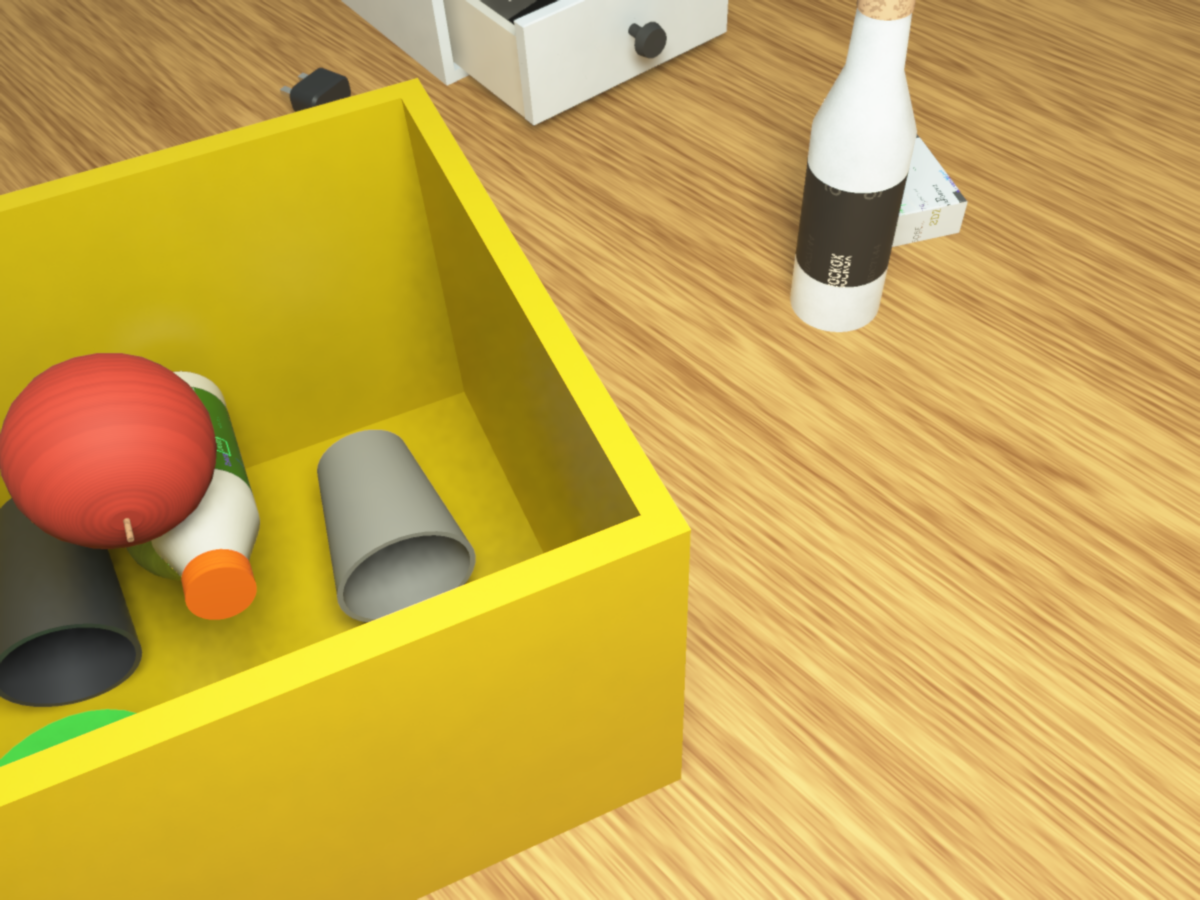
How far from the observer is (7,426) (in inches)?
17.00

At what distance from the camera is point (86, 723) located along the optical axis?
1.776 feet

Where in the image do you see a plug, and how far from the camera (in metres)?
(317, 89), 0.882 metres

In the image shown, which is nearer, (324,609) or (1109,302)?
(324,609)

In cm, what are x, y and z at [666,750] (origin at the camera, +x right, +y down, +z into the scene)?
(3.1, 13.9, 50.2)

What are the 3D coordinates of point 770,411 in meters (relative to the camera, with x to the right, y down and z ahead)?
(0.107, -0.024, 0.682)

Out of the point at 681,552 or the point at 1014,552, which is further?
the point at 1014,552

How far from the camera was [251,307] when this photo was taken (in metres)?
0.583

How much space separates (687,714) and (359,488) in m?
0.207

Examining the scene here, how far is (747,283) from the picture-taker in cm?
75.5

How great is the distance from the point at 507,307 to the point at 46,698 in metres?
0.329

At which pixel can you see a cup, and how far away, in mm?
(55, 601), 536 mm

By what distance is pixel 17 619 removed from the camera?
1.739 ft

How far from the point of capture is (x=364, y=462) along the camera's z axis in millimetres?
582

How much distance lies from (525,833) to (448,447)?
0.253m

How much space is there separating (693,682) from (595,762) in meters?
0.107

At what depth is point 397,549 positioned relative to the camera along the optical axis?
616 millimetres

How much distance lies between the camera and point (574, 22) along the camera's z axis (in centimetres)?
82.2

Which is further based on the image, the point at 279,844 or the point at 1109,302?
the point at 1109,302
